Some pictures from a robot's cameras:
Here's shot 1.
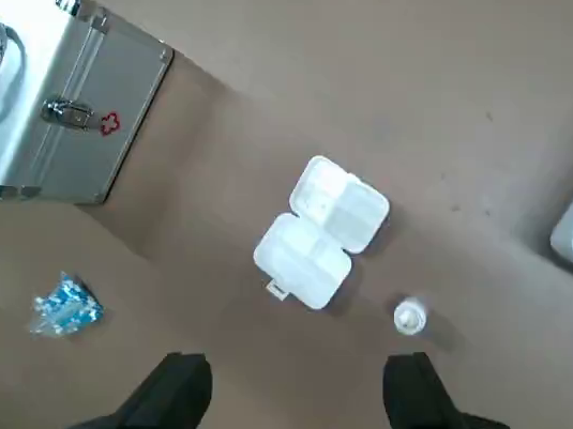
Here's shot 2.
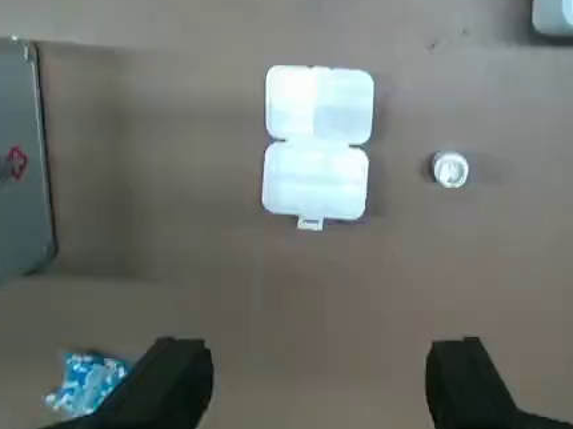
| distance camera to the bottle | 20.0 in |
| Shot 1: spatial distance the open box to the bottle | 5.3 in |
